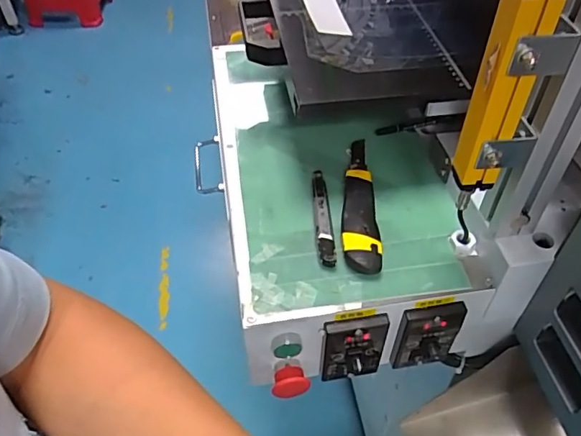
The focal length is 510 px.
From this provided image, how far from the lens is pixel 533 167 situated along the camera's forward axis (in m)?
0.419

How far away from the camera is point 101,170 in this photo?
2.063m

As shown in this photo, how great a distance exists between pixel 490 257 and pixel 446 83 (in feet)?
0.614

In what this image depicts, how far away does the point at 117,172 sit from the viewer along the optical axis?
205.7cm

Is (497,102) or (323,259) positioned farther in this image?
(323,259)

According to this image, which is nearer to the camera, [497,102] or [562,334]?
[497,102]

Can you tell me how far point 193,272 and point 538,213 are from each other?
1.627 m

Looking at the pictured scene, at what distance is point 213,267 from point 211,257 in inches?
1.55

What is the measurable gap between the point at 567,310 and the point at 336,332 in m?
0.219

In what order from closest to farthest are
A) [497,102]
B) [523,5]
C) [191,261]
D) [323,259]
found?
[523,5], [497,102], [323,259], [191,261]

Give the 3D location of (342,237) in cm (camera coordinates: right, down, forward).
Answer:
(5.2, 2.0, 50.7)

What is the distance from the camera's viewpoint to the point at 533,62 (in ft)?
1.068

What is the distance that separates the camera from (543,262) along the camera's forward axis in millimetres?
466

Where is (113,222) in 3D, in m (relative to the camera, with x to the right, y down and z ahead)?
(-0.679, 0.018, 2.008)

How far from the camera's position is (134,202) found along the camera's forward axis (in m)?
2.012

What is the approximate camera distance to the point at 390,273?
0.498 m

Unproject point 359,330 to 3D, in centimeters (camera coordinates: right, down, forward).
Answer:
(6.5, 10.7, 48.0)

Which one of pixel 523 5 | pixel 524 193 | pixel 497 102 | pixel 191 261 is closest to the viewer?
pixel 523 5

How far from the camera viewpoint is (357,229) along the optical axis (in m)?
0.513

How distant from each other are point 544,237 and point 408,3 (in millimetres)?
332

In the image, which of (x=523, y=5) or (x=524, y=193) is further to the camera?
(x=524, y=193)

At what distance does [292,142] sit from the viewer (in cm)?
63.9

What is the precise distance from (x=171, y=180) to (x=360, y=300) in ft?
5.458
